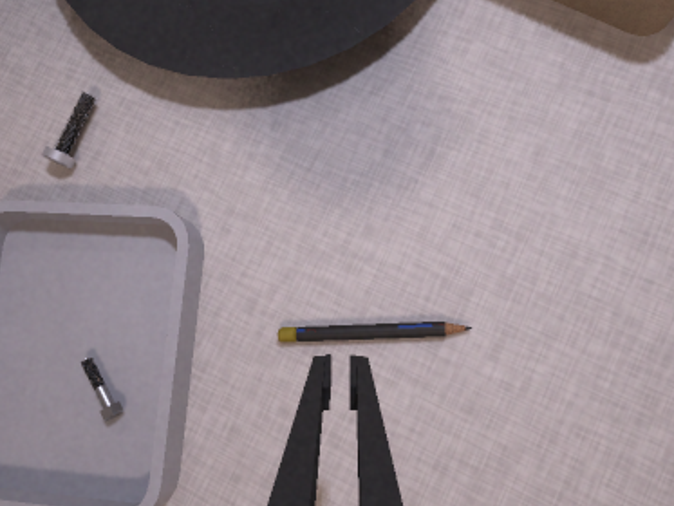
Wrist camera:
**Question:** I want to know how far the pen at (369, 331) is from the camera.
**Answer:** about 0.244 metres

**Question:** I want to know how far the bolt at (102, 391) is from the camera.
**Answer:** about 0.253 metres

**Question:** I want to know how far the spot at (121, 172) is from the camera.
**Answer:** about 0.284 metres

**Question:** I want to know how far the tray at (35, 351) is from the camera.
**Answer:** about 0.270 metres

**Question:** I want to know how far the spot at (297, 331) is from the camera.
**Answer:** about 0.249 metres

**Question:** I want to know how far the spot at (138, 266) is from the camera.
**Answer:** about 0.270 metres

